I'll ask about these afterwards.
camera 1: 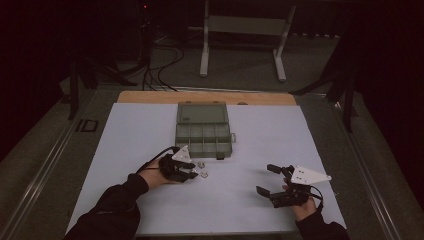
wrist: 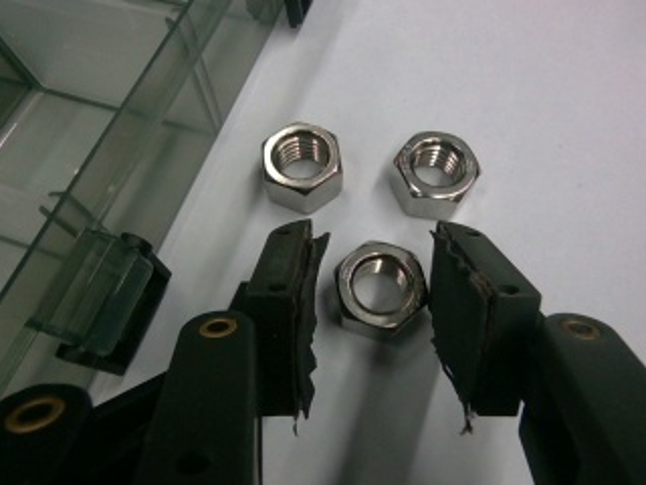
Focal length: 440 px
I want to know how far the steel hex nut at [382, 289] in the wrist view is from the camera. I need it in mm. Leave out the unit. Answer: 113
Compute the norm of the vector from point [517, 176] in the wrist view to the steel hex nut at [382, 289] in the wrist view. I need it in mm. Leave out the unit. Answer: 54
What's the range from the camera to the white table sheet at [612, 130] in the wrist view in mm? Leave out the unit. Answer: 132
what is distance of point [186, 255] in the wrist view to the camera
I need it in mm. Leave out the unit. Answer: 118
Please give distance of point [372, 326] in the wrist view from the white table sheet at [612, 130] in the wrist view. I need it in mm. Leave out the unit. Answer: 100
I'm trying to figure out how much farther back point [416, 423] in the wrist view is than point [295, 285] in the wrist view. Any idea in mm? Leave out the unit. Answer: 27
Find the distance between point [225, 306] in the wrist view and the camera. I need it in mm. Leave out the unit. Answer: 113
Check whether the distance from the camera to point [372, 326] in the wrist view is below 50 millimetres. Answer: No.
